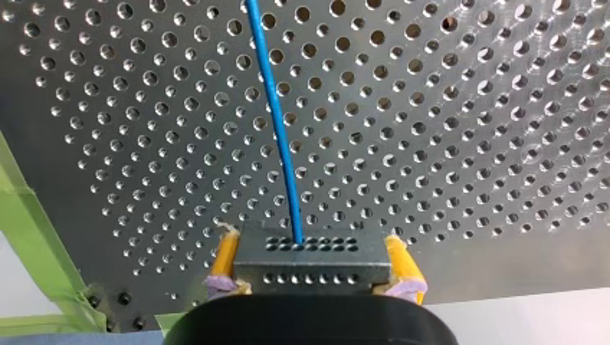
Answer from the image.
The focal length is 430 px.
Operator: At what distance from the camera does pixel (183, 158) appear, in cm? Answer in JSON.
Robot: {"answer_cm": 30.3}
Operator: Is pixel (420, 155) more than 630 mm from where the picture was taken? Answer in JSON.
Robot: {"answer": false}
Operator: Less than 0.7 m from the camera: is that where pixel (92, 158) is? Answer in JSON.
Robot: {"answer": true}
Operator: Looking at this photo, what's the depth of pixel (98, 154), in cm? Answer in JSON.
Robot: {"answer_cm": 29.9}
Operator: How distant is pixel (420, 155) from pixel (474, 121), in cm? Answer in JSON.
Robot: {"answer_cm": 3.9}
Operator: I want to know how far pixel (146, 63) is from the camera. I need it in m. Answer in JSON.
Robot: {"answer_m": 0.265}
